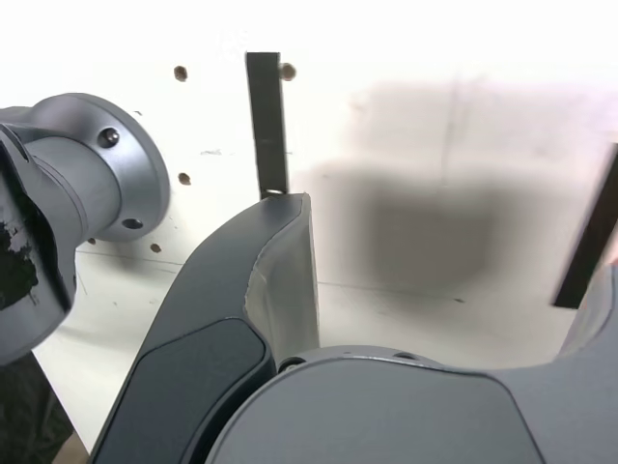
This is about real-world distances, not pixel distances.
the point at x=450, y=85 → the point at x=54, y=239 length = 22 centimeters
Euclidean distance the point at x=232, y=340 to the point at x=535, y=130 = 19 centimeters
the point at x=535, y=130 depth estimate = 19 centimeters
the point at x=54, y=239 depth estimate = 19 centimeters
